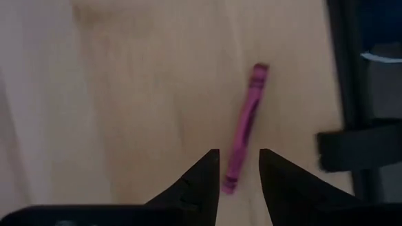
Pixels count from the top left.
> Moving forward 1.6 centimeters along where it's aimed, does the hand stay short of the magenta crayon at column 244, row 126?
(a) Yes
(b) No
a
